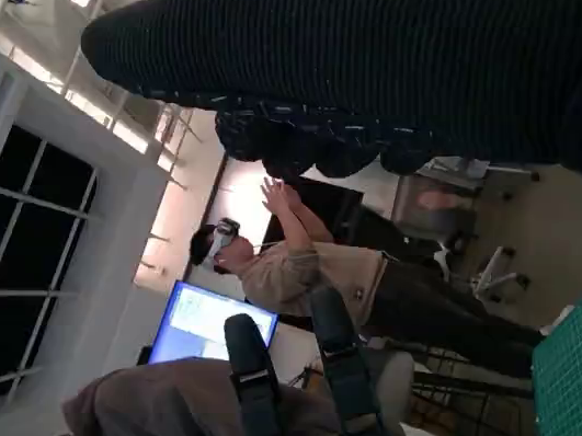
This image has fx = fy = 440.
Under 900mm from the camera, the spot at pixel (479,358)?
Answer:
nope
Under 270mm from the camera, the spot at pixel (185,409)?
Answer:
nope
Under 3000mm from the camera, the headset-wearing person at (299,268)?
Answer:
yep
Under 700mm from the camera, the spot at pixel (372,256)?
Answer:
nope
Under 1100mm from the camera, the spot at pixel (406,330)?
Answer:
nope
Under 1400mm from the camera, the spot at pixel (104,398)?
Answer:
yep
